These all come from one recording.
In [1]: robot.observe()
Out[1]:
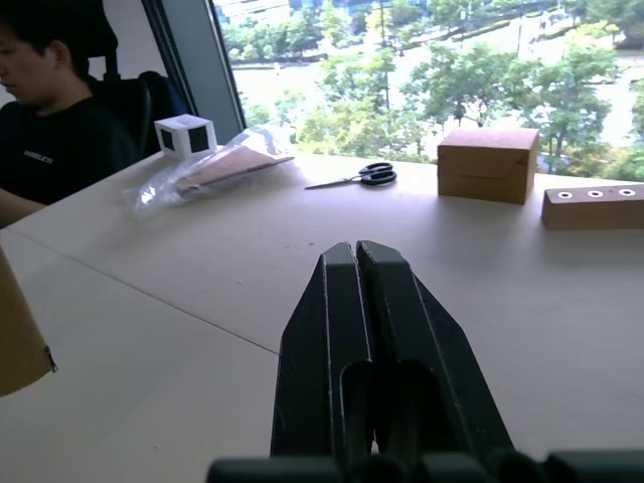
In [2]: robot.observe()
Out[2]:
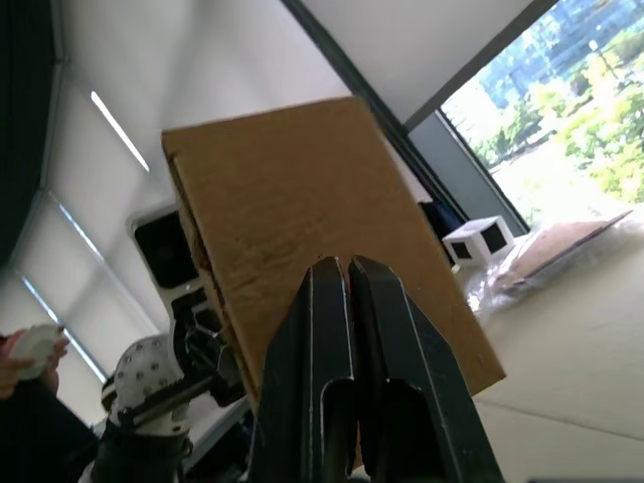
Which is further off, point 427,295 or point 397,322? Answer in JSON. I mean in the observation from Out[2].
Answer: {"answer": "point 427,295"}
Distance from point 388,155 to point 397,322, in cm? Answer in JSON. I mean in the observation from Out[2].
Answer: {"answer_cm": 7.5}
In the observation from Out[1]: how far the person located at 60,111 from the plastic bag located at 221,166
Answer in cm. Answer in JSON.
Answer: {"answer_cm": 52.8}
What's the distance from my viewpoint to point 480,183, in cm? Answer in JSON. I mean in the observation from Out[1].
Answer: {"answer_cm": 44.0}
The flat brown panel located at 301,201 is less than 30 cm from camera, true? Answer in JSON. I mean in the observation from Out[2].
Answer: {"answer": true}
